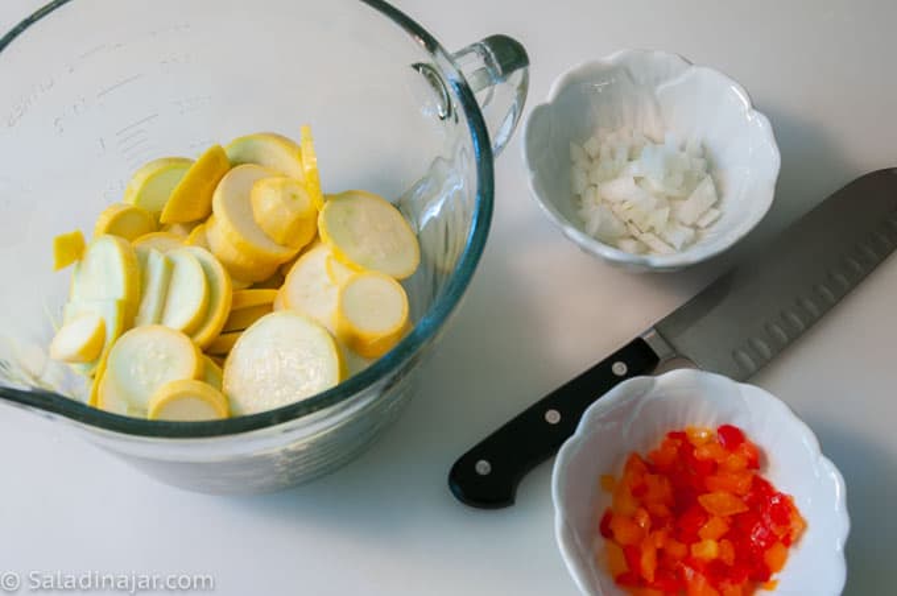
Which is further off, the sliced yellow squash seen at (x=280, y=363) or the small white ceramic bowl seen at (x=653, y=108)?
The small white ceramic bowl.
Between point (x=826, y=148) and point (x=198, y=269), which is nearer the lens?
Point (x=198, y=269).
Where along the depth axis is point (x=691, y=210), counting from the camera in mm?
667 mm.
